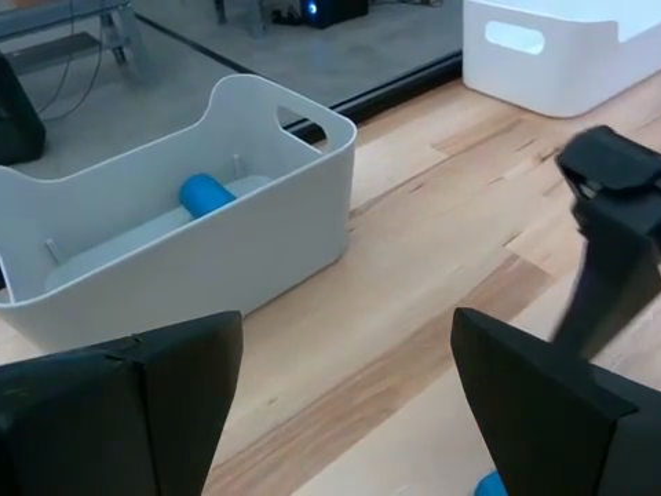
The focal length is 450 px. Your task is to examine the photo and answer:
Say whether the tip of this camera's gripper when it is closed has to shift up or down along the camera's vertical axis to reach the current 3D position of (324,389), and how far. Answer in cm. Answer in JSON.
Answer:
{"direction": "down", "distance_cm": 4.9}

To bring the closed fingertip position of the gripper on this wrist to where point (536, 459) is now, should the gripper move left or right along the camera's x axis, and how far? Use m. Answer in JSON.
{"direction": "right", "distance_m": 0.031}

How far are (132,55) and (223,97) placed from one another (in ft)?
9.466

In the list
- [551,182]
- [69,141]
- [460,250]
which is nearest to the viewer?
[460,250]

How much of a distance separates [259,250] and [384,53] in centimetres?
273.1

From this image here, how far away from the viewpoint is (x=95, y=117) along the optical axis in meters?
2.332

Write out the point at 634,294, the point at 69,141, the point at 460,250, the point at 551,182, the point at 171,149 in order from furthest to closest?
the point at 69,141 > the point at 551,182 > the point at 171,149 > the point at 460,250 > the point at 634,294

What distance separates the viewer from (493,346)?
8.8 cm

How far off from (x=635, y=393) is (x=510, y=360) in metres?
0.020

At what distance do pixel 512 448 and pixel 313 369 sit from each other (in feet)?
0.503

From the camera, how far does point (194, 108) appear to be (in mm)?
2328

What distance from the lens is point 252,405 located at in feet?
0.706

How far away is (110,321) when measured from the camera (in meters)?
0.191

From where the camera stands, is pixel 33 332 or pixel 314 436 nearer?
pixel 33 332

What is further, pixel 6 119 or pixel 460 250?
pixel 6 119

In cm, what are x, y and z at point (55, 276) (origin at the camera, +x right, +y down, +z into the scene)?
(-18.4, 1.9, 28.7)

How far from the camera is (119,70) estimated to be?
2810 millimetres

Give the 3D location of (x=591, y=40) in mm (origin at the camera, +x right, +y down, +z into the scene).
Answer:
(197, -157, 349)

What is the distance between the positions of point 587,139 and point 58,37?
3.086 meters

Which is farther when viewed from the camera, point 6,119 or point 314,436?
point 6,119

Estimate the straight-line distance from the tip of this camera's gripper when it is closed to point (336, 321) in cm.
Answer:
14.3

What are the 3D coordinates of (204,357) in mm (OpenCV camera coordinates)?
(-23, 20, 81)

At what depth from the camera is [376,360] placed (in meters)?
0.230

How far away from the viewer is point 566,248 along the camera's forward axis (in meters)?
0.282

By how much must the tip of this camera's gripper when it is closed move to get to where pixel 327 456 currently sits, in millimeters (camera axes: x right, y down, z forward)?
(-5, 72, 86)

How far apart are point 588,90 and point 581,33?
5.0 cm

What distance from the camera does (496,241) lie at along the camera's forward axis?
0.290 meters
